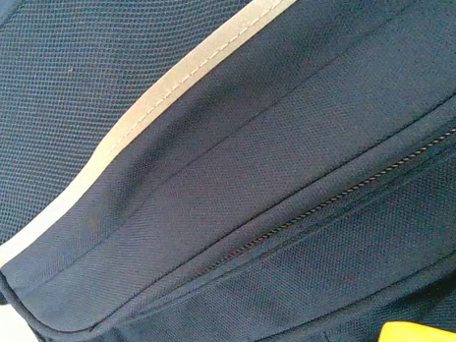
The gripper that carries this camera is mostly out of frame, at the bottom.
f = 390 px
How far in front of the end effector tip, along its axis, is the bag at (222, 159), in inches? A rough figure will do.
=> Around 2 in
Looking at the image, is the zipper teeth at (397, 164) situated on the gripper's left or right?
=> Right
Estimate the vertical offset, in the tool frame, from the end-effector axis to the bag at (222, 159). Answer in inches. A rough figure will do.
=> Up by 1 in
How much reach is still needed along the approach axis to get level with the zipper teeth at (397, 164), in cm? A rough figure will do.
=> Around 3 cm
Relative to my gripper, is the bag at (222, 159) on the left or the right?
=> Right
